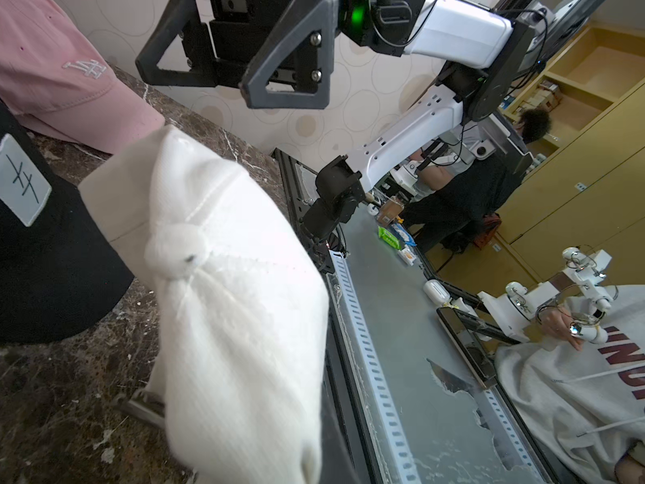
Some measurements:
Input: Depth to the spot at (70,35), please. Measure in mm.
Output: 318
Input: which one closer to camera, the spot at (31,299) or the spot at (496,451)?
Output: spot at (31,299)
Input: How far is the spot at (221,243) from where the picture was taken in mm?
Output: 64
